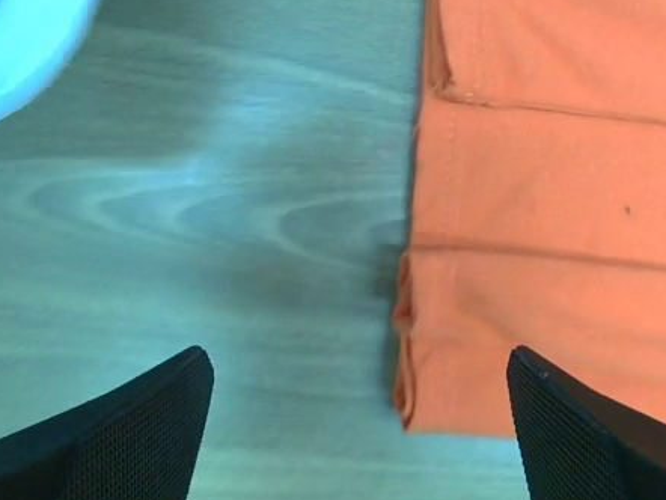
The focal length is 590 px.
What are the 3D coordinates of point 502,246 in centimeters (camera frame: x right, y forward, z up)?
(6.6, 22.7, 0.1)

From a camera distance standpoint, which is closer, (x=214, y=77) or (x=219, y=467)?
(x=214, y=77)

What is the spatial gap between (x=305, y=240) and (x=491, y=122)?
83 mm

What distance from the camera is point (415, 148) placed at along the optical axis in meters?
0.222

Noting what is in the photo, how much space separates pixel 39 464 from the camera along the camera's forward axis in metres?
0.079

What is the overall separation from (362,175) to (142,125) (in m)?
0.079

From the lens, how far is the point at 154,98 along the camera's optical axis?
21.4 cm

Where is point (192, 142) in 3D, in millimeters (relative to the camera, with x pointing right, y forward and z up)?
(-50, 216, 38)

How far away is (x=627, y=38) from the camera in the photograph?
8.59 inches

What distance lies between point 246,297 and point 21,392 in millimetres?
90

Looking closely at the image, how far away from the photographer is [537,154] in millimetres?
223

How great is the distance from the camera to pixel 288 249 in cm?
22.4

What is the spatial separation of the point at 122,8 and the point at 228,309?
11.0cm

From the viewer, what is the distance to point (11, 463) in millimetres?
79

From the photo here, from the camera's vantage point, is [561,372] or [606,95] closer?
[561,372]

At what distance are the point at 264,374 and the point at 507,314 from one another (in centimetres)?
9.9

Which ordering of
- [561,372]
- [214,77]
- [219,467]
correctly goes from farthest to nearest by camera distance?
[219,467] > [214,77] > [561,372]

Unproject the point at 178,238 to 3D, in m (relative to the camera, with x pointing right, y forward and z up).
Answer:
(-0.056, 0.221, 0.004)

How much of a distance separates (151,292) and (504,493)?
0.169m

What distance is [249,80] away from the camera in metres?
0.215

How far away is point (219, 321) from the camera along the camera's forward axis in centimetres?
22.6

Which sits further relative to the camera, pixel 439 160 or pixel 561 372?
pixel 439 160

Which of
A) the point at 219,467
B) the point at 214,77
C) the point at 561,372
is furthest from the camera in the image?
the point at 219,467
